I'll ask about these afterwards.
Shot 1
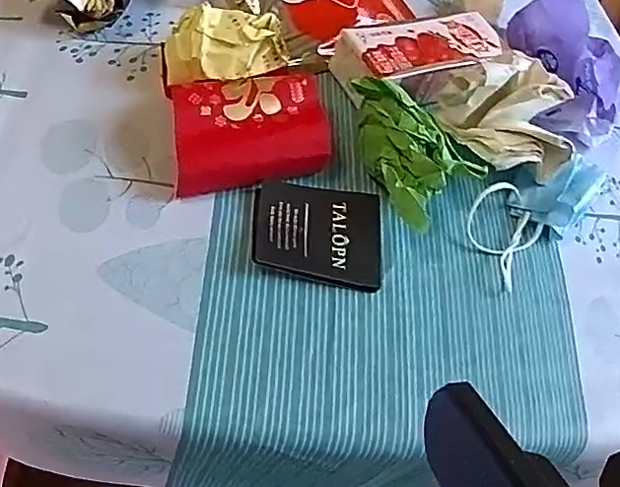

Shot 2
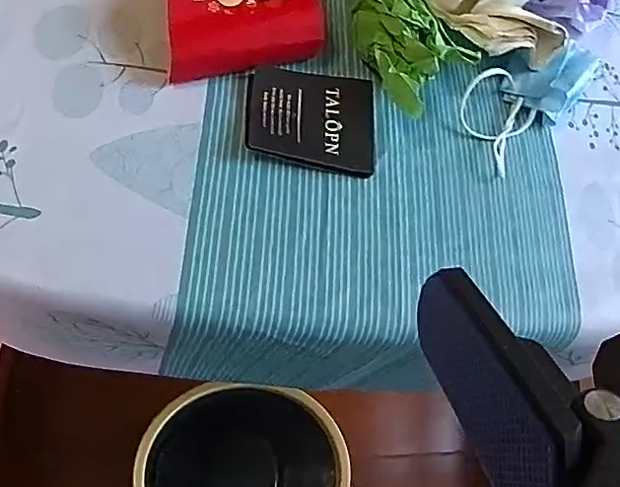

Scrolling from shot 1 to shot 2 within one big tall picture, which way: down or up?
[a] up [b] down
b
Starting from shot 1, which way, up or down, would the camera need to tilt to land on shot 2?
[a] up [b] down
b
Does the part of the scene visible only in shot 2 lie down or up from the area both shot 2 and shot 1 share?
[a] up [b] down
b
